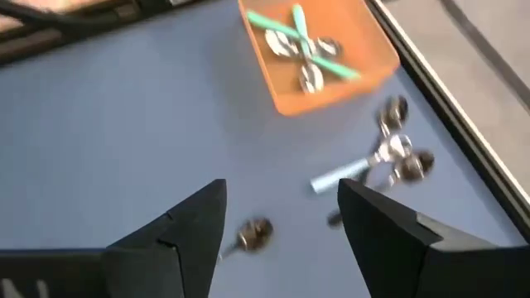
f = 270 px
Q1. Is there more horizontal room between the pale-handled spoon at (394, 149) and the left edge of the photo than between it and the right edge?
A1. yes

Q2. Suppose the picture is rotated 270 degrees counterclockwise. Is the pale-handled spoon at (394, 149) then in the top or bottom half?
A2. bottom

